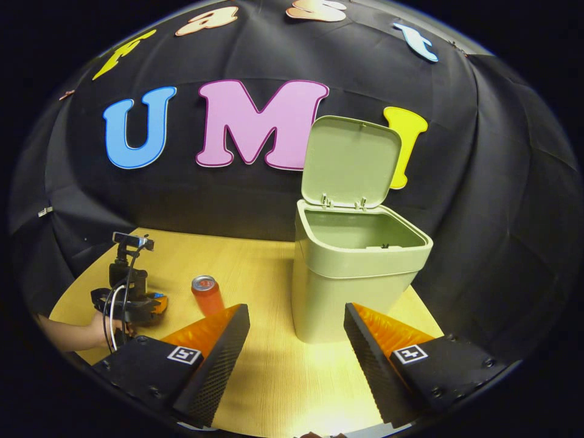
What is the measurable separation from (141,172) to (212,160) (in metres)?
0.294

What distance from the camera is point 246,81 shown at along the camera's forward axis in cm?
39.4

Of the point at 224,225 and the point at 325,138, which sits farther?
the point at 224,225

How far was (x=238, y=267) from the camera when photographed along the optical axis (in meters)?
0.603

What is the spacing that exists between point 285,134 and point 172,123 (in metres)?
0.353

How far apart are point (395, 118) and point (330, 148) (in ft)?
1.046

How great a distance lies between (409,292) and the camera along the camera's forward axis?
502 millimetres

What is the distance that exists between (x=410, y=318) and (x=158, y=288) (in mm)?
733

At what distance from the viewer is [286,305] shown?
46.4 cm

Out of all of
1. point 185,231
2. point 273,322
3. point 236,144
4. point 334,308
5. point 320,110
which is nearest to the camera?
point 334,308

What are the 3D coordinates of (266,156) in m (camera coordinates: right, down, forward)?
(-0.072, -0.202, 0.528)

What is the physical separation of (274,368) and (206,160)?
2.064 feet

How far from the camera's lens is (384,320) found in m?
0.101

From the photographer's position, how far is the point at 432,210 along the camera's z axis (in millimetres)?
637

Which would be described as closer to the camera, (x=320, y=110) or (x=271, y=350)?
(x=271, y=350)

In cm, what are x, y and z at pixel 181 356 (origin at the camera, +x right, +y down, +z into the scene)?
(-5.1, 6.9, 5.5)

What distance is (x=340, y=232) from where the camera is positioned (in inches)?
17.90

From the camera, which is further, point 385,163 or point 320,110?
point 320,110

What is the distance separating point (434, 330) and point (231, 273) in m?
0.638

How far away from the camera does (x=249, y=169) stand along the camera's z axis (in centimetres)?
55.4

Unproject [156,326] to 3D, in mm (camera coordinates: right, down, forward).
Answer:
(-334, 292, 315)

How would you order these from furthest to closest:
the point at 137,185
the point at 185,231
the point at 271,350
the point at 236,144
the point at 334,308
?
the point at 185,231 → the point at 137,185 → the point at 236,144 → the point at 271,350 → the point at 334,308

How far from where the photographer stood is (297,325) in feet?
1.162
